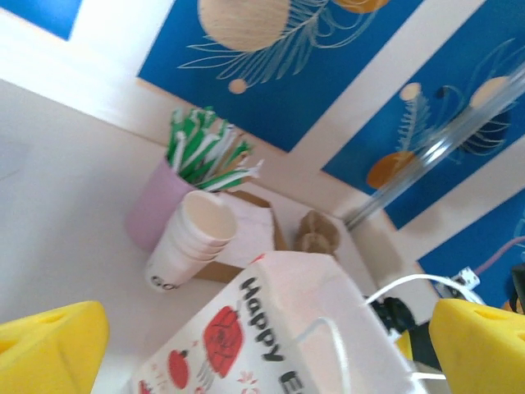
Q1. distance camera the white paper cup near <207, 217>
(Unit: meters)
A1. 0.432 m

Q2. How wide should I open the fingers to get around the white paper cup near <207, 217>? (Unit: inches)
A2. 3.3 in

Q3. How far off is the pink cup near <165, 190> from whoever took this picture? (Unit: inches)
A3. 18.5 in

